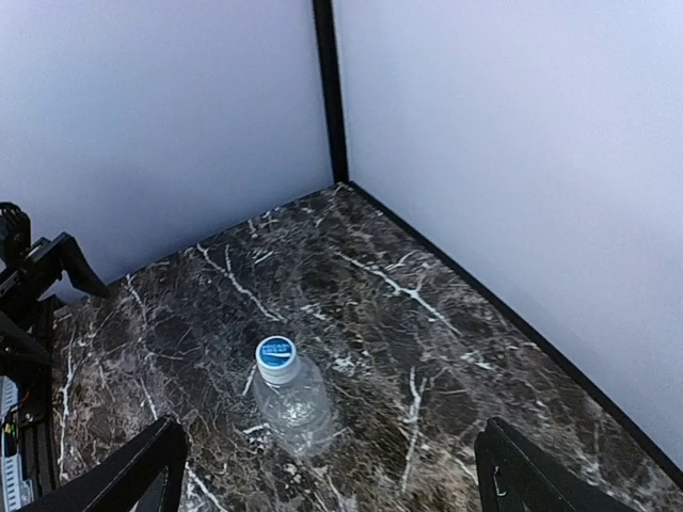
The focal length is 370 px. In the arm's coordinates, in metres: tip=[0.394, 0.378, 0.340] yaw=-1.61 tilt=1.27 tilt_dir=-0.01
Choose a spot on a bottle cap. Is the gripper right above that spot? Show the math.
Bottle cap: pixel (279, 363)
Spot straight below the gripper: below the image
Error right in the image: about -0.050 m
Error up in the image: about 0.101 m
Image right, in the arm's axes = (cos(yaw), sin(yaw)) = (cos(-1.61), sin(-1.61)) = (-0.039, -0.999)
Image up, in the arm's axes = (-sin(yaw), cos(yaw)) = (0.999, -0.039)
Move = error right * image right + error up * image up = -0.050 * (-0.039, -0.999) + 0.101 * (0.999, -0.039) = (0.103, 0.046) m
New position = tip + move = (0.394, 0.378) + (0.103, 0.046) = (0.497, 0.424) m
Length of the move = sqrt(0.103^2 + 0.046^2) = 0.113 m
Lined up (within 0.02 m)? 0.113 >= 0.02, so no
